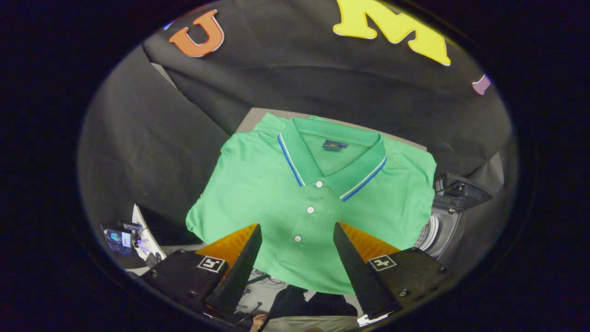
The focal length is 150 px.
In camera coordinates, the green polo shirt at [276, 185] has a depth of 20 centimeters.
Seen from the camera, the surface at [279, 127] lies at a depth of 23 centimeters.
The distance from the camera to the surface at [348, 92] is 55 centimeters.
